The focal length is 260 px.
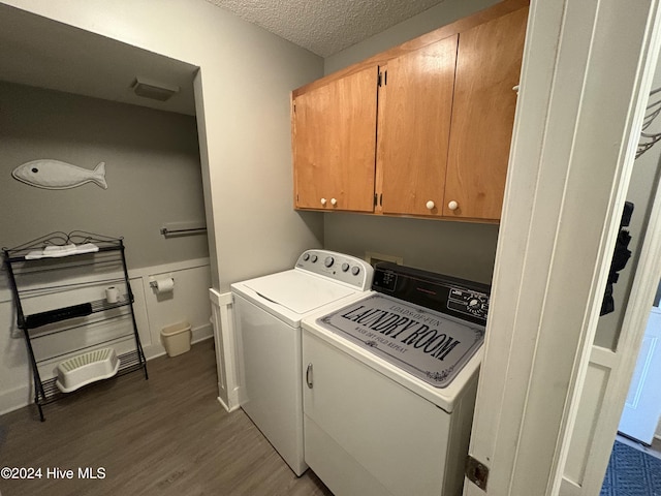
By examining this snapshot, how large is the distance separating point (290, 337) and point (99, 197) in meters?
1.94

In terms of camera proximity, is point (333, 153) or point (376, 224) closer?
point (333, 153)

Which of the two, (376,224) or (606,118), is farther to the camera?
(376,224)

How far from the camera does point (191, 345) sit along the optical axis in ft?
8.45

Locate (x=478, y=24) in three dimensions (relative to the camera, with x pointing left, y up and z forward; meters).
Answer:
(-0.54, 0.81, 0.95)

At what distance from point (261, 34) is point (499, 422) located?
82.5 inches

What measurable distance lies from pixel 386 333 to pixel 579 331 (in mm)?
753

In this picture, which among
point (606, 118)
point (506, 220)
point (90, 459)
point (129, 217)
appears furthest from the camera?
point (129, 217)

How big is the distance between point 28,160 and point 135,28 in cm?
131

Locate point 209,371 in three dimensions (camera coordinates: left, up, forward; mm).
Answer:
(1027, -1045, 2227)

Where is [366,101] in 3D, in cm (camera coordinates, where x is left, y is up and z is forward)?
(-18, 74, 134)

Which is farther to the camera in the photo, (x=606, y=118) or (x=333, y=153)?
(x=333, y=153)

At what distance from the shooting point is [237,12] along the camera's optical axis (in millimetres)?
1460

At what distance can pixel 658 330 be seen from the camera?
145 centimetres

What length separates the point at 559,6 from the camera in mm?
369

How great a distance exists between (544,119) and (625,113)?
0.08 metres

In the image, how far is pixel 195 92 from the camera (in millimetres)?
1511

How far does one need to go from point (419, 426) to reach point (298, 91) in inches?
74.1

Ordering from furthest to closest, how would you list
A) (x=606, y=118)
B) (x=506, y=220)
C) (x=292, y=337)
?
(x=292, y=337) > (x=506, y=220) > (x=606, y=118)

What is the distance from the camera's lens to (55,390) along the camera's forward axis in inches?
76.1

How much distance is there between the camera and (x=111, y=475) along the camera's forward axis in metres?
1.41

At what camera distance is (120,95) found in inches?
73.5

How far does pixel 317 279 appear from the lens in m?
1.77
